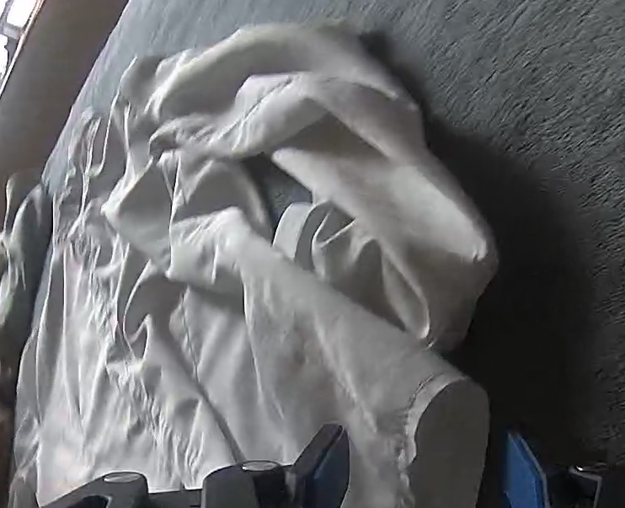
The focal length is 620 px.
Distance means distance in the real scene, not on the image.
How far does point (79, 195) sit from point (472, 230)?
1.902 ft

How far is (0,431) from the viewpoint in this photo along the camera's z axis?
0.789 m

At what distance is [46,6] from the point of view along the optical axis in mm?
1544

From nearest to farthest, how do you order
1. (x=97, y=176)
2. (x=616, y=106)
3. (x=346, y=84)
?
(x=616, y=106) < (x=346, y=84) < (x=97, y=176)

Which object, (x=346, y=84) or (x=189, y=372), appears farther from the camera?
(x=189, y=372)

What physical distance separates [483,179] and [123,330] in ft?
1.004

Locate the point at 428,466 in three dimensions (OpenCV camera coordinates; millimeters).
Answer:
(27, 51, 142)

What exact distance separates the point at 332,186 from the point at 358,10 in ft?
0.502

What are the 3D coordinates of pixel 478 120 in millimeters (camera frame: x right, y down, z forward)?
(58, -49, 217)

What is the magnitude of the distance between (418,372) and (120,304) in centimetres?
34.1

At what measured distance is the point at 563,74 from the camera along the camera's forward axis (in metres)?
0.190

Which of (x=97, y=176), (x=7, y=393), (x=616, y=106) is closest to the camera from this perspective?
(x=616, y=106)

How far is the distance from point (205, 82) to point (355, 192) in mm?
209

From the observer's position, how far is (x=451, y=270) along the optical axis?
6.49 inches

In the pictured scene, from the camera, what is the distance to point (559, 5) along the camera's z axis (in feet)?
0.656

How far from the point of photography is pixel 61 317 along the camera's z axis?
2.009 ft

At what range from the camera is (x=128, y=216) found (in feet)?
1.427

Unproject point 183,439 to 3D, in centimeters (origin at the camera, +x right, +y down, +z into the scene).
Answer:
(-7.1, 9.6, 32.0)

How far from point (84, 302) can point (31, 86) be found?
53.71 inches

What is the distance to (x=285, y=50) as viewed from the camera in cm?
31.0

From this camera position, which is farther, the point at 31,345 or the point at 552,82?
the point at 31,345

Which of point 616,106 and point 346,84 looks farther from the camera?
point 346,84

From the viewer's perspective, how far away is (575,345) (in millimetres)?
159
